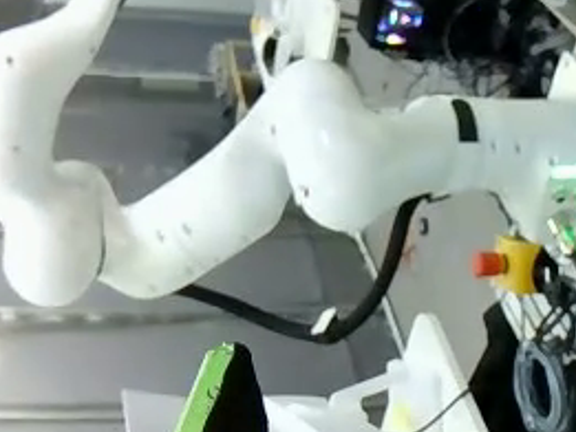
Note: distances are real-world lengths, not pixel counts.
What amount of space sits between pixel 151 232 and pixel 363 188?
22.9 centimetres

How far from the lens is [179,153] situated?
4.980m

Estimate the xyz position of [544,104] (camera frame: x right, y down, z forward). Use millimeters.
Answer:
(288, -126, 867)

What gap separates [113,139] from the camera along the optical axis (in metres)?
4.930

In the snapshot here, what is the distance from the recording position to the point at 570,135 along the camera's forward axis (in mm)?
846

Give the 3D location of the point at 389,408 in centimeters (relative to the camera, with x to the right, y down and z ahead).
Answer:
(15.4, 30.8, 124.3)

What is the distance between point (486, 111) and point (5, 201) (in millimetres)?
516

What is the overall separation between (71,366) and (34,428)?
37.4cm

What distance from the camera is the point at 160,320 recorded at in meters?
4.091

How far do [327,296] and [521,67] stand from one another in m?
2.205

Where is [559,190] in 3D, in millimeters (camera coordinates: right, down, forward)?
(301, -27, 857)

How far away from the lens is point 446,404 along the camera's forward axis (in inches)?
42.38

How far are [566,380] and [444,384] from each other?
213mm

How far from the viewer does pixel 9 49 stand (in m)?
0.764

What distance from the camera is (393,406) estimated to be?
1.225m

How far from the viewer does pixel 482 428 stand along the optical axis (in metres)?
0.997

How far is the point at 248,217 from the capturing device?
33.20 inches
